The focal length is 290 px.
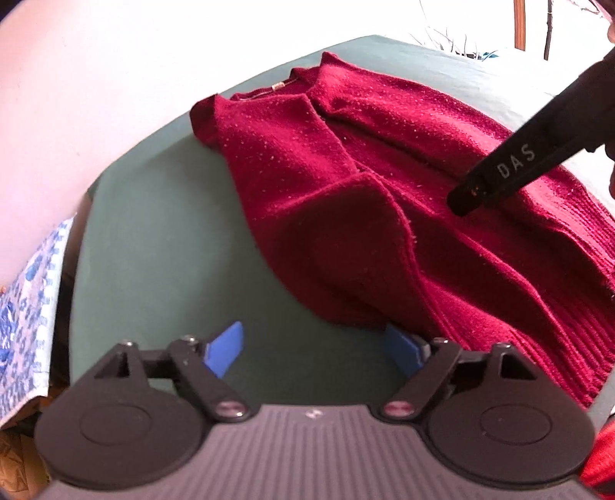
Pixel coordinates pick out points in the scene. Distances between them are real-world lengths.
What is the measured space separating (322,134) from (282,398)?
0.23m

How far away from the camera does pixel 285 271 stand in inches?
7.93

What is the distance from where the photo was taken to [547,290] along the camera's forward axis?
14.2cm

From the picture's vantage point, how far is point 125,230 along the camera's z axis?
32.2 centimetres

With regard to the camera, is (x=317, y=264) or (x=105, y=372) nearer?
(x=105, y=372)

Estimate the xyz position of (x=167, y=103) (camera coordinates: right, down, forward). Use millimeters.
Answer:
(-339, -347, 523)

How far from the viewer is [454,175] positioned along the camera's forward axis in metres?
0.21

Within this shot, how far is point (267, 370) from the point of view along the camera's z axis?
0.565ft

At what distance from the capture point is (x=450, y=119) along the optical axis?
23.8 centimetres

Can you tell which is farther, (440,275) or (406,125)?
(406,125)

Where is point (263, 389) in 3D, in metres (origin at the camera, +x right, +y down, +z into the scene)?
(-0.033, 0.084, 0.165)

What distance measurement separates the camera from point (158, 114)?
0.53 m

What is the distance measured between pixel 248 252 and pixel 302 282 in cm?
6.7

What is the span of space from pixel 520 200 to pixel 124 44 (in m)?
0.72

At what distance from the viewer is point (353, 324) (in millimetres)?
175

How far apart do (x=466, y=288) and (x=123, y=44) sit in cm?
72.0

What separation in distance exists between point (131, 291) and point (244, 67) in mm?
571

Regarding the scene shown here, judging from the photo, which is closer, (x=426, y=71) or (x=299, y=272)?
(x=299, y=272)

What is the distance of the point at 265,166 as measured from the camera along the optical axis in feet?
0.84

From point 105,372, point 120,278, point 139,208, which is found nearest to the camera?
point 105,372

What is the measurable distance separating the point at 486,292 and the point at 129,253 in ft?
1.15

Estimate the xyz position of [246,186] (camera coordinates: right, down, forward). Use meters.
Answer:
(-0.066, -0.066, 0.261)

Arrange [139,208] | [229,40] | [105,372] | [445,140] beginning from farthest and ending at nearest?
[229,40]
[139,208]
[445,140]
[105,372]
